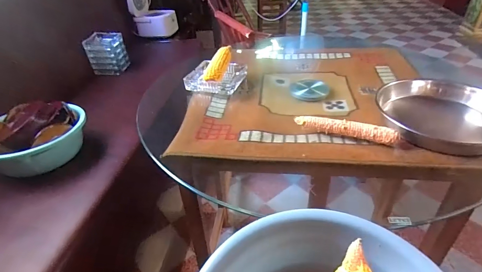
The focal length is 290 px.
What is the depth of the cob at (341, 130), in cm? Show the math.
Edge pixels: (294, 118), (401, 139)
Physical span: about 23.6 cm
Span in pixels = sqrt((401 - 294)^2 + (139 - 118)^2) = 109 px
Depth = focal length * physical span / span in pixels = 290 * 23.6 / 109 = 62.8 cm
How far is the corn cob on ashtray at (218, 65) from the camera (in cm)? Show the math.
Edge pixels: (230, 45), (207, 81)
Physical span: about 12.3 cm
Span in pixels = sqrt((230 - 207)^2 + (81 - 45)^2) = 43 px
Depth = focal length * physical span / span in pixels = 290 * 12.3 / 43 = 83.0 cm
